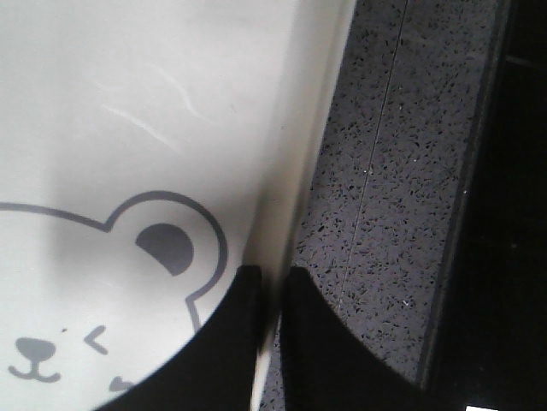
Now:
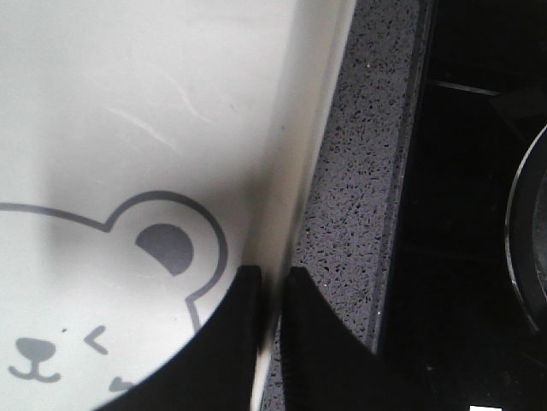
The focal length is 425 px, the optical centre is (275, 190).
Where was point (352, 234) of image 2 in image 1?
[444, 112]
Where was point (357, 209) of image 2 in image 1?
[451, 88]
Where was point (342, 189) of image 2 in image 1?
[437, 67]
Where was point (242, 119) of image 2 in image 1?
moved
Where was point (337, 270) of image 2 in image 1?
[427, 146]
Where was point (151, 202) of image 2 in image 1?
moved
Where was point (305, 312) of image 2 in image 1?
on the gripper
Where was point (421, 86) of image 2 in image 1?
out of view
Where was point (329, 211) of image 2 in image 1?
[423, 87]
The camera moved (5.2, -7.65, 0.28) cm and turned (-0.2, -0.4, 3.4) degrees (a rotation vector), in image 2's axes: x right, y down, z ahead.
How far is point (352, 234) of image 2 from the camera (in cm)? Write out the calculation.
Match in image 1: (444, 112)
Lens distortion: small
Corrected for the turn = (444, 112) rotated by (0.2, 0.4, -3.4) degrees = (443, 100)
Shift in y = 100 - 234 = -134 px
Pixels from centre = 100 - 190 = -90 px
Depth = (focal length * move down - pixels from centre * move ahead) / shift = (425 * (-7.65) - (-90) * 0.28) / (-134) = (-3251.25 - (-25.2)) / (-134) = -3226.05 / (-134) = 24.1 cm
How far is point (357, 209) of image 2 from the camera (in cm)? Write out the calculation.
Match in image 1: (451, 88)
Lens distortion: small
Corrected for the turn = (451, 88) rotated by (0.2, 0.4, -3.4) degrees = (448, 76)
Shift in y = 76 - 209 = -133 px
Pixels from centre = 76 - 190 = -114 px
Depth = (focal length * move down - pixels from centre * move ahead) / shift = (425 * (-7.65) - (-114) * 0.28) / (-133) = (-3251.25 - (-31.92)) / (-133) = -3219.33 / (-133) = 24.2 cm
